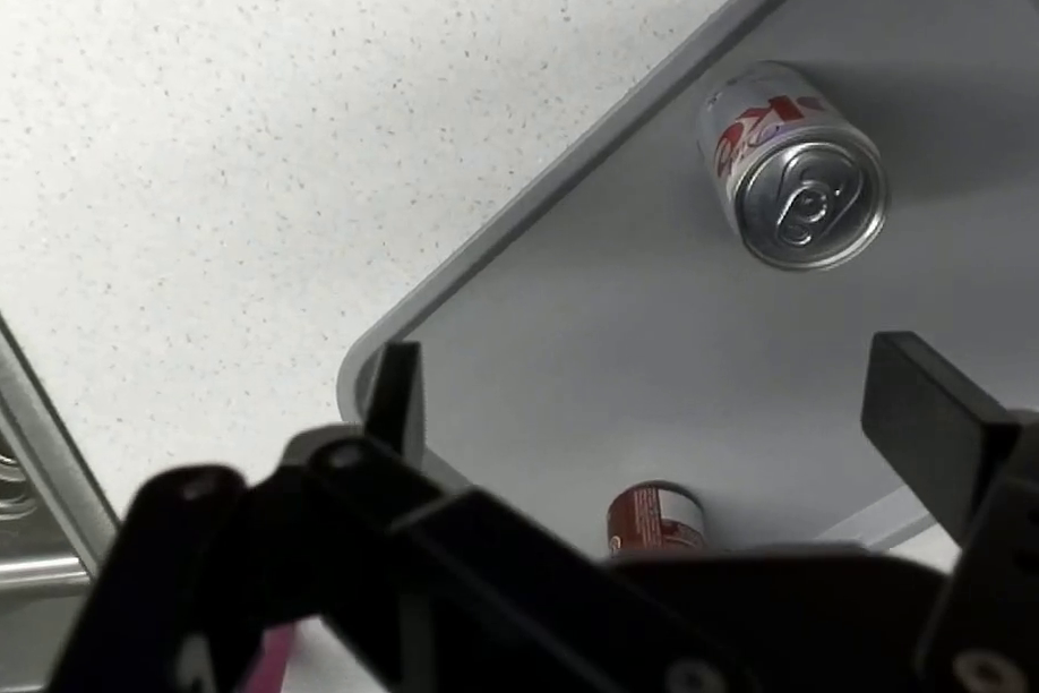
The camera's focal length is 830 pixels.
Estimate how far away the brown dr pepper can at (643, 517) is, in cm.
48.4
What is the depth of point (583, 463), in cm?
48.9
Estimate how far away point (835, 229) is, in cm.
29.5
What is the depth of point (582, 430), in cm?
47.8
